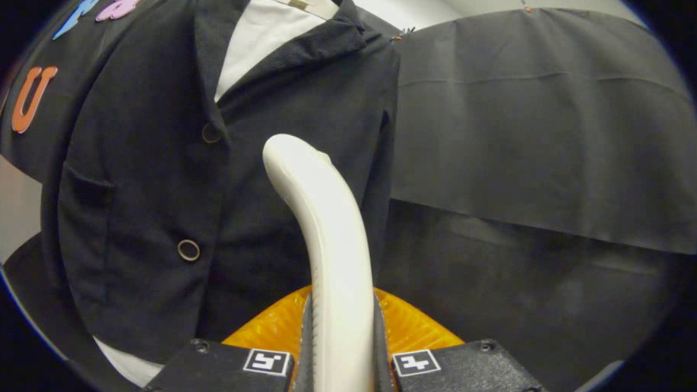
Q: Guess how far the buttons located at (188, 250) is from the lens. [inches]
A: About 7.3in.
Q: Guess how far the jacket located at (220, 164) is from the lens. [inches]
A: About 7.8in.
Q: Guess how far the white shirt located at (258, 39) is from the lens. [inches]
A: About 7.9in.
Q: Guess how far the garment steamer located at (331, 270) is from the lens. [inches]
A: About 4.1in.
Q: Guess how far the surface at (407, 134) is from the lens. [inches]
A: About 24.0in.
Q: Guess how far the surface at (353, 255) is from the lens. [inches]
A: About 4.3in.
